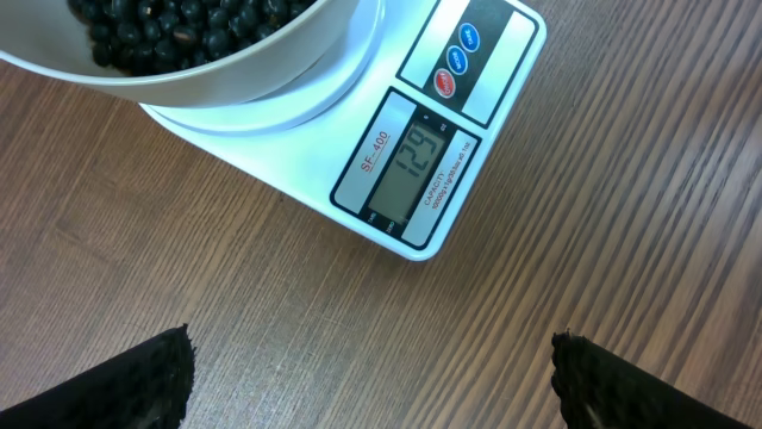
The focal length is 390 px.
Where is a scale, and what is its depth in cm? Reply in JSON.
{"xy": [369, 137], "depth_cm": 19.8}
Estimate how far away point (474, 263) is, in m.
0.216
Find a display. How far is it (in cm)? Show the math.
Pixel: (413, 161)
Edges: (385, 217), (430, 129)
Size in the image = √((430 - 385)² + (217 - 129)²) = 99 px
Actual size ≈ 5.2 cm
Depth = focal length × actual size / size in the image = 390 × 5.2 / 99 = 20.5 cm
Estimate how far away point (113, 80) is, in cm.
11.3
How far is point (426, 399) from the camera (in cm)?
20.9
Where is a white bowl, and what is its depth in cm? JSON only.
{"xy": [45, 43], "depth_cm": 14.7}
